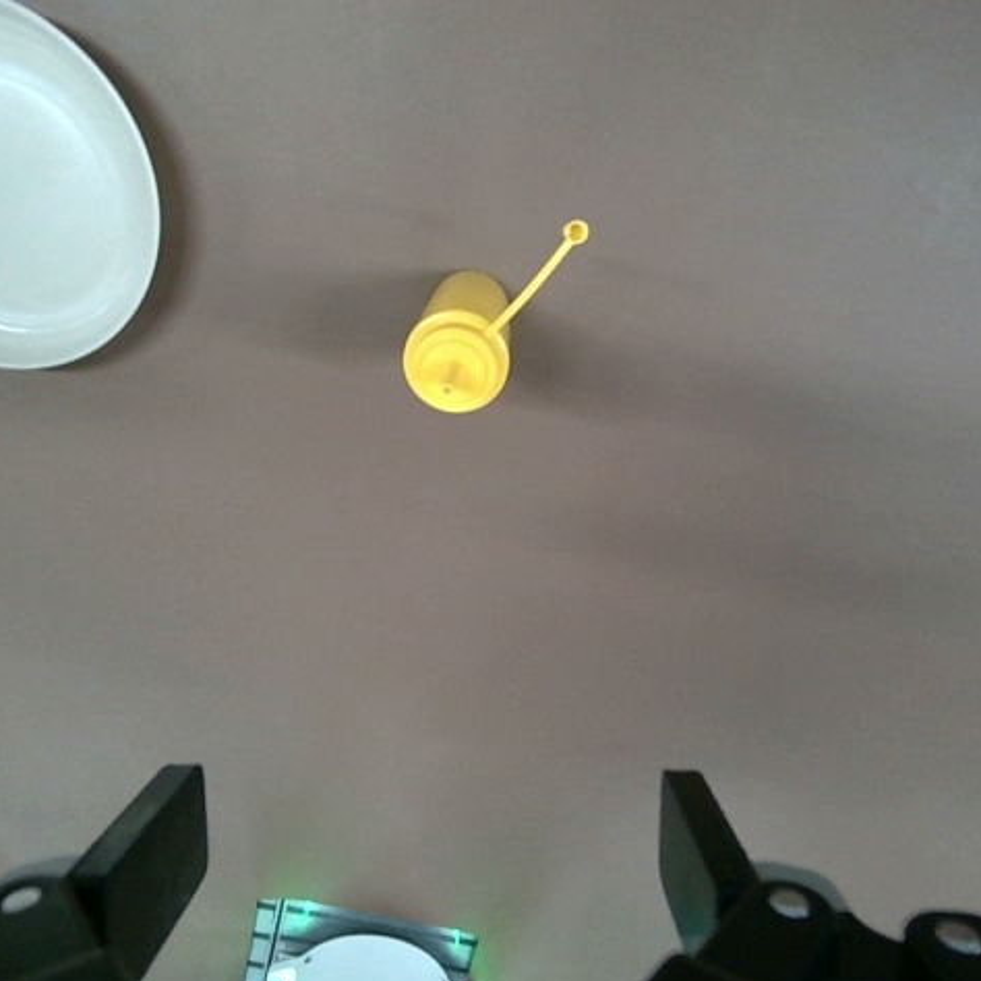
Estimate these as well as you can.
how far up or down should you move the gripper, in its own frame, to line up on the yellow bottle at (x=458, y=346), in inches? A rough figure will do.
4 up

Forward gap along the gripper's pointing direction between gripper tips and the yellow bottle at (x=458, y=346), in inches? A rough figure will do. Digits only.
8

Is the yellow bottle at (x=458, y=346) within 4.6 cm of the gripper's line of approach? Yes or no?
No

